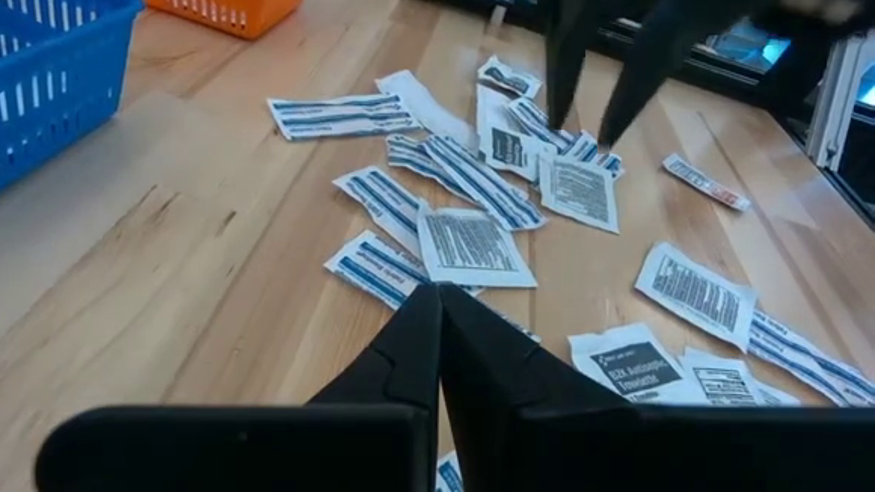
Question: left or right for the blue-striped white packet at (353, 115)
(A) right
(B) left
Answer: B

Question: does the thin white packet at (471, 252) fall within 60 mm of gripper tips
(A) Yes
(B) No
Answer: B

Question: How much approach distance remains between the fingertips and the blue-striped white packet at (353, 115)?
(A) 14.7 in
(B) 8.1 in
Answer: B

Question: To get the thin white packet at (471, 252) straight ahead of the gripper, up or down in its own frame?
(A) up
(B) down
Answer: B

